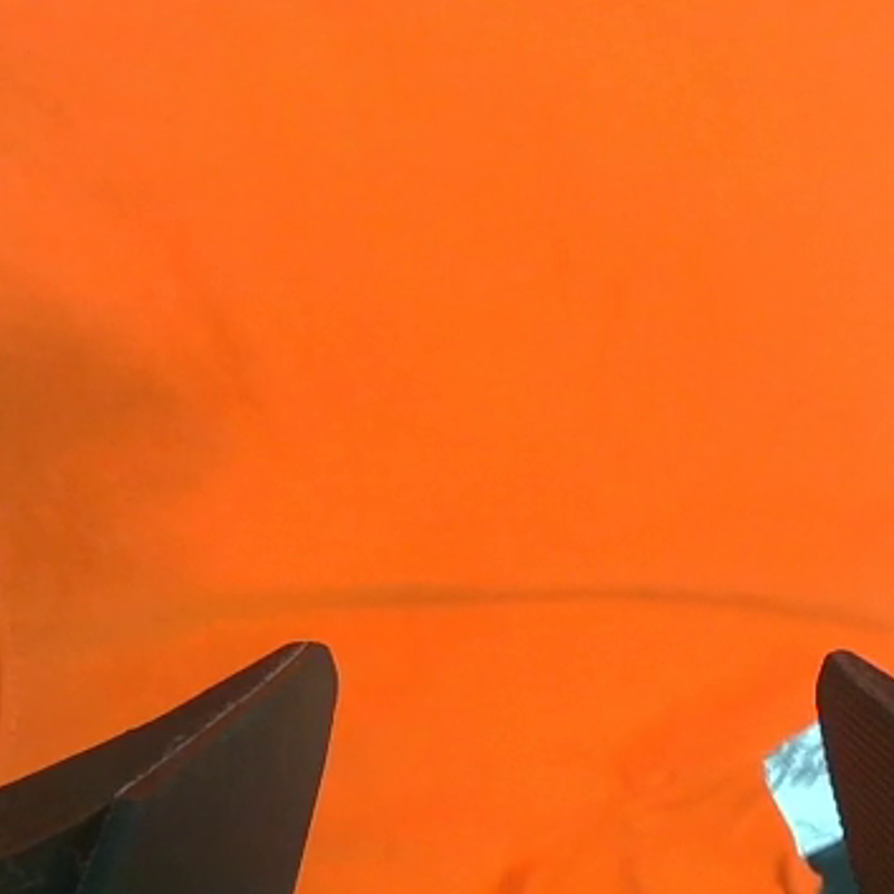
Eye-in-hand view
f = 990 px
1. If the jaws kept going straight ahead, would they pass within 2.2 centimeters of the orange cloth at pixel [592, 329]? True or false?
False.
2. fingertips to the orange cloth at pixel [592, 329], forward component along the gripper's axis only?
14.2 centimeters.
